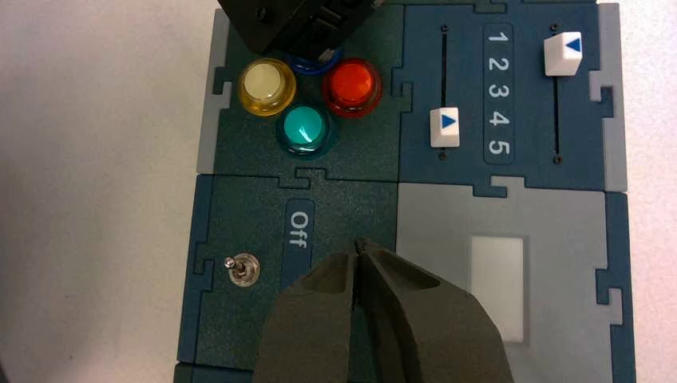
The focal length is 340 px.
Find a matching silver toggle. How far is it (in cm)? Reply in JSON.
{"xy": [241, 270], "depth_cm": 16.8}
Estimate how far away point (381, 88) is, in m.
0.177
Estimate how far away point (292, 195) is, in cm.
17.6
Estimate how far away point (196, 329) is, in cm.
17.3
